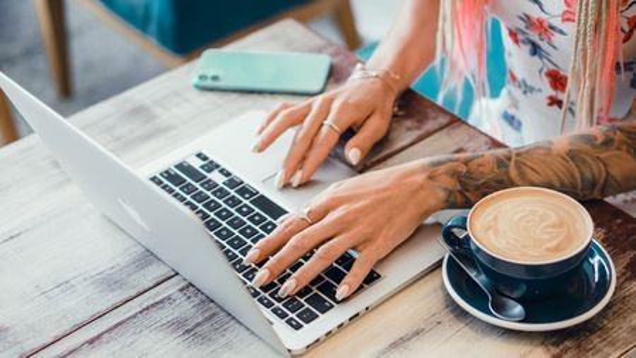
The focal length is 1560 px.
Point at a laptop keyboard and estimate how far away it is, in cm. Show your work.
Location: (246, 229)
Edges: (175, 164), (328, 309)
Span in pixels = sqrt((328 - 175)^2 + (309 - 164)^2) = 211 px
Real span ≈ 20.6 cm
Distance from the camera = focal length * real span / span in pixels = 1560 * 20.6 / 211 = 152.3 cm
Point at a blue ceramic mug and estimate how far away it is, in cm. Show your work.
Location: (517, 269)
Edges: (443, 234), (580, 266)
Span in pixels = sqrt((580 - 443)^2 + (266 - 234)^2) = 141 px
Real span ≈ 12.3 cm
Distance from the camera = focal length * real span / span in pixels = 1560 * 12.3 / 141 = 136.1 cm
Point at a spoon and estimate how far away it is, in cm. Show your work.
Location: (486, 286)
Edges: (441, 239), (519, 320)
Span in pixels = sqrt((519 - 441)^2 + (320 - 239)^2) = 112 px
Real span ≈ 10.0 cm
Distance from the camera = focal length * real span / span in pixels = 1560 * 10.0 / 112 = 139.3 cm
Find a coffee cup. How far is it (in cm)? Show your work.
Location: (525, 239)
Edges: (443, 232), (588, 245)
Span in pixels = sqrt((588 - 443)^2 + (245 - 232)^2) = 146 px
Real span ≈ 12.9 cm
Distance from the camera = focal length * real span / span in pixels = 1560 * 12.9 / 146 = 137.8 cm
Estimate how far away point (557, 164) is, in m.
1.52
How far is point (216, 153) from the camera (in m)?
1.62
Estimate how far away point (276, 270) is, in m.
1.43
